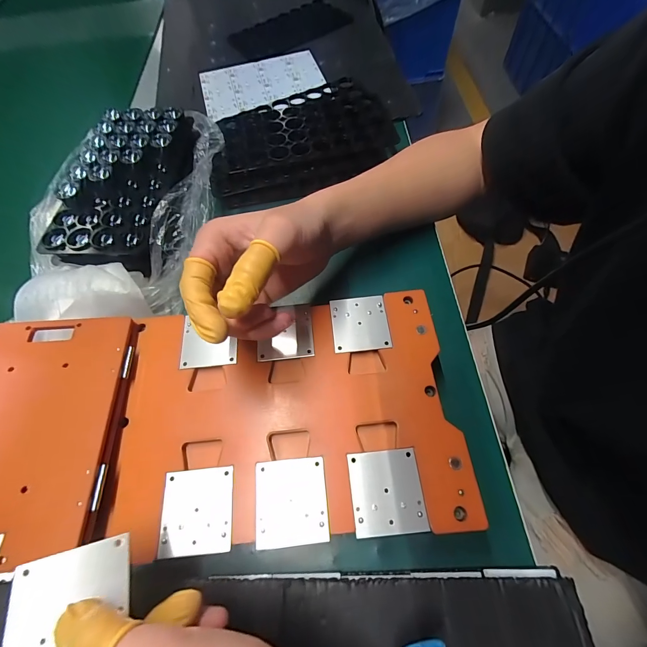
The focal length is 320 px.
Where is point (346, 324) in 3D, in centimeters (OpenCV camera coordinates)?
(1.9, 0.1, 25.9)

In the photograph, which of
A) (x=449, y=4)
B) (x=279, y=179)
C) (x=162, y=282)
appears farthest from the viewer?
(x=449, y=4)

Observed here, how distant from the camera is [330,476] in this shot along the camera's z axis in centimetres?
21.1

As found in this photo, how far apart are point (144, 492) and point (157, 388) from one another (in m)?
0.07

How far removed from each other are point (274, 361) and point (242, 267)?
0.312 feet

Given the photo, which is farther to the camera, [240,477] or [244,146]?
[244,146]

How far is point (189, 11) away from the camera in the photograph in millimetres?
655

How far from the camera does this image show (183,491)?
210 mm

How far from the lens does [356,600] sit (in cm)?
19.4

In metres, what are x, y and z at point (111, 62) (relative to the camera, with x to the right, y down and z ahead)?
(-0.480, -0.589, 0.733)

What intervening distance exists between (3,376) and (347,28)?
0.65 meters

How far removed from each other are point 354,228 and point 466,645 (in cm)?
28.0

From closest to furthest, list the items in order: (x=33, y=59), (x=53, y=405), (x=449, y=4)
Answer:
(x=53, y=405) → (x=33, y=59) → (x=449, y=4)

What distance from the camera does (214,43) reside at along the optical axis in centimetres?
53.6

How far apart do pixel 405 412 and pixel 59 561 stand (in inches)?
8.02

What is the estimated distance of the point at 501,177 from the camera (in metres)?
0.30

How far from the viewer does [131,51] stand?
2.264 ft

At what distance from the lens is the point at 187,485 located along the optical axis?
0.693ft

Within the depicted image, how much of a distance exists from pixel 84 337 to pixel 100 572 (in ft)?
0.52

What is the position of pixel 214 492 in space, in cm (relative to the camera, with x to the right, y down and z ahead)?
(-7.0, 10.9, 20.9)

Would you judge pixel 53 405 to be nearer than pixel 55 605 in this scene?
No

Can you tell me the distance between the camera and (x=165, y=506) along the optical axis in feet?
0.68

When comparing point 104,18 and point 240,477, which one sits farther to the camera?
point 104,18
